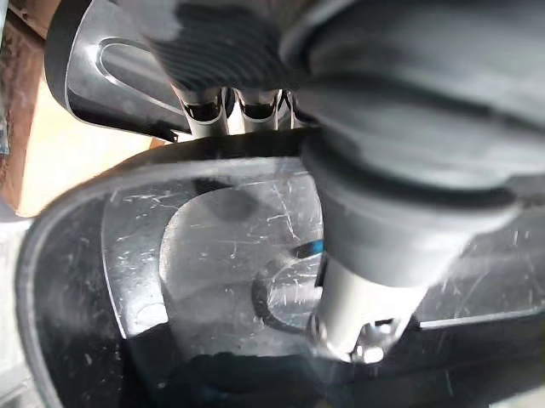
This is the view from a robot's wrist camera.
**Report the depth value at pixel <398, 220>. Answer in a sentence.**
It's roughly 6.8 cm from the lens.

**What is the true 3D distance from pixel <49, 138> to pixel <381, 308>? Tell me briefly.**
Roughly 42.7 cm.

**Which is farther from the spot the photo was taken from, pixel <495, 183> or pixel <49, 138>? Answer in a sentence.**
The farther one is pixel <49, 138>.

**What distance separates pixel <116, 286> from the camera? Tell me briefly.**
Roughly 13.9 cm from the viewpoint.

